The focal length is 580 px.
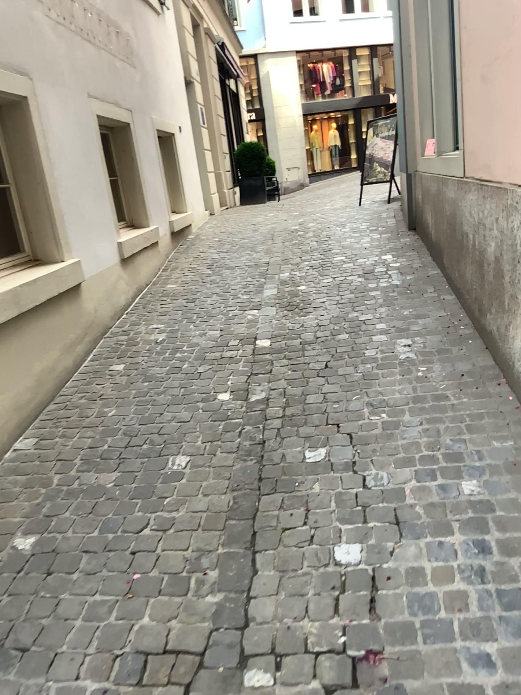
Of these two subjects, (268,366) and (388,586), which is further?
(268,366)

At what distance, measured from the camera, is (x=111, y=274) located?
4.81m

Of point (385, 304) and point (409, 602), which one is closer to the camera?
point (409, 602)

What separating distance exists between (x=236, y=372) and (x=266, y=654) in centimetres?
202

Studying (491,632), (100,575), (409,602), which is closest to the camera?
(491,632)

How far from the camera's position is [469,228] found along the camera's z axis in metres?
3.36

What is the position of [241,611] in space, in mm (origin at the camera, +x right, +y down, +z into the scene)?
(-57, 866, 1840)

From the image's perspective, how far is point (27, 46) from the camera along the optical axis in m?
3.67

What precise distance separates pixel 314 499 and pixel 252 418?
2.55 ft

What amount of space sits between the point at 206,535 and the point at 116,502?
0.48 m

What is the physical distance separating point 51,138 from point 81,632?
317 cm

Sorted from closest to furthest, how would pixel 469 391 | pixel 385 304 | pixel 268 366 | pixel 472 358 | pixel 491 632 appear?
pixel 491 632 → pixel 469 391 → pixel 472 358 → pixel 268 366 → pixel 385 304

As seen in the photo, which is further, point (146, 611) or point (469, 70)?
point (469, 70)

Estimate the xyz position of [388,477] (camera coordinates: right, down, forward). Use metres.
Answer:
(0.52, 0.56, 2.35)

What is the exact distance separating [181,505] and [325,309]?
7.63 feet

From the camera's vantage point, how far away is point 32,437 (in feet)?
10.00

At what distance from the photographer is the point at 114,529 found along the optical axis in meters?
2.29

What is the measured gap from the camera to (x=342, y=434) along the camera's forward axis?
271 cm

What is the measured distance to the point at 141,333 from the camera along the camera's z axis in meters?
4.38

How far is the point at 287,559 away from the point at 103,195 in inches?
146

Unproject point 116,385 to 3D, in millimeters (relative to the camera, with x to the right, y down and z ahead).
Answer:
(-881, 282, 3559)

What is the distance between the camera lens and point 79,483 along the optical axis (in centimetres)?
262

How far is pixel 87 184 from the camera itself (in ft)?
14.7
